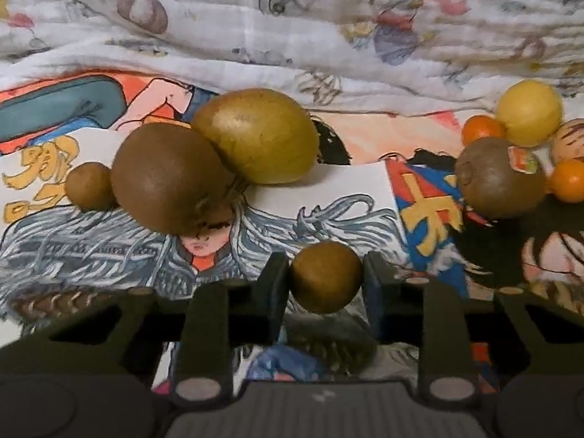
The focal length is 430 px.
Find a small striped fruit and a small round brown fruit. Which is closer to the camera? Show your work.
Small striped fruit: pixel (579, 142), depth ≈ 29.7 cm
Small round brown fruit: pixel (325, 274), depth ≈ 13.8 cm
Comparison: 13.8 < 29.7
Closer: small round brown fruit
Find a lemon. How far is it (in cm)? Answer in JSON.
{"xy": [528, 113], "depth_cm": 31.9}
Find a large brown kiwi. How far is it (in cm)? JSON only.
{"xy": [169, 183], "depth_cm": 19.7}
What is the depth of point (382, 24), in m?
0.30
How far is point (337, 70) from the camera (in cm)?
31.3
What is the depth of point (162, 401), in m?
0.06
